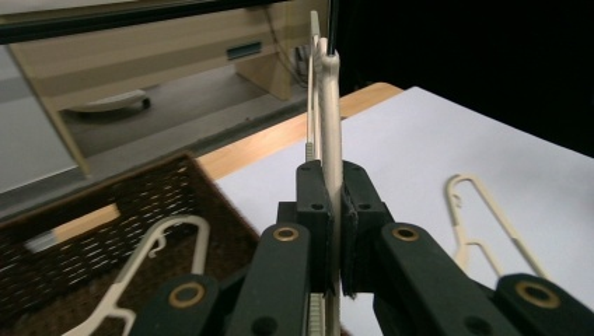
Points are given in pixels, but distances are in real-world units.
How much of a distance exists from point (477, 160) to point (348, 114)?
0.906 feet

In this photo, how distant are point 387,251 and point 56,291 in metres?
0.399

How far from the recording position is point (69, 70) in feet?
3.742

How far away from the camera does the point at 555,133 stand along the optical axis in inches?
35.41

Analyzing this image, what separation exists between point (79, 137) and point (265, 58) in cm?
111.4

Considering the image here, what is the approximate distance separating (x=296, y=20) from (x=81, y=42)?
3.411 ft

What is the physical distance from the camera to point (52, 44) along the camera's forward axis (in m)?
1.069

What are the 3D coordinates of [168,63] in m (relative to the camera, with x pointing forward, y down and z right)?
(1.368, -0.473, -0.581)

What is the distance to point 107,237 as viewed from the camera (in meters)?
0.338

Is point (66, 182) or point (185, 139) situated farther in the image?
point (185, 139)

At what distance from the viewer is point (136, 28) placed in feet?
3.971

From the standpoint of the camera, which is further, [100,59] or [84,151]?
[84,151]

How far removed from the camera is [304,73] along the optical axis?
2059mm

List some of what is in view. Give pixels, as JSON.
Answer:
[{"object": "basket", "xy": [72, 238]}, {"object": "white hanger", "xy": [144, 248]}]

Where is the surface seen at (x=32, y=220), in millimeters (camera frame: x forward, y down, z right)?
(280, 49, -245)

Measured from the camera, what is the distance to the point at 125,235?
13.84 inches

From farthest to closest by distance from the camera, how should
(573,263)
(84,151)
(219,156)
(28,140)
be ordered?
(84,151)
(28,140)
(219,156)
(573,263)

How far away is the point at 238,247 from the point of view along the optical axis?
0.314m
